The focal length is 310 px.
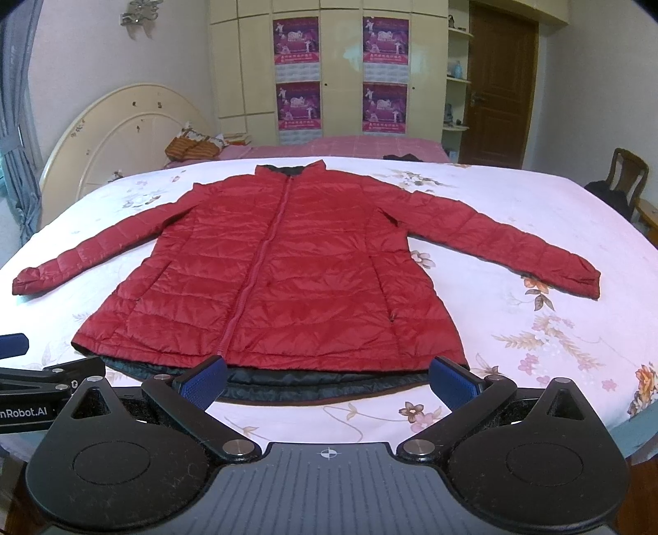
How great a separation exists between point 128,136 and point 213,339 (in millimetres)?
1703

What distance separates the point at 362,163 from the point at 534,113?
3.138m

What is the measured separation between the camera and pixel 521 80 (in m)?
2.253

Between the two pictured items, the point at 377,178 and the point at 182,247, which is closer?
the point at 182,247

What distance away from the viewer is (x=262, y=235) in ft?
1.630

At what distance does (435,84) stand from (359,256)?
2.560 meters

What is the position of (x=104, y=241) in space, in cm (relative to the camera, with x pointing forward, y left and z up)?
(52.1, 48.1, 9.1)

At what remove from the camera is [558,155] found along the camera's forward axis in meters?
2.285

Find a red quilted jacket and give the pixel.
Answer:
(283, 284)

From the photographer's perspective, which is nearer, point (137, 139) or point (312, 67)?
point (137, 139)

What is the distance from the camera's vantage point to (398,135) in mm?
2499

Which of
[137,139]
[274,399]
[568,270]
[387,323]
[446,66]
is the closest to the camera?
[274,399]

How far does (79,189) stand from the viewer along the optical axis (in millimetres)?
1044

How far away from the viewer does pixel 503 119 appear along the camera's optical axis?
102.34 inches

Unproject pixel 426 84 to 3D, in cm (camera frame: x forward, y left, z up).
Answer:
(216.3, -83.3, 173.5)

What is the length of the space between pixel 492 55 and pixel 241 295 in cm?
343.7

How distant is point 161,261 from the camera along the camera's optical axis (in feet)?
1.489

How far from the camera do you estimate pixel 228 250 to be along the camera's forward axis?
1.523 ft
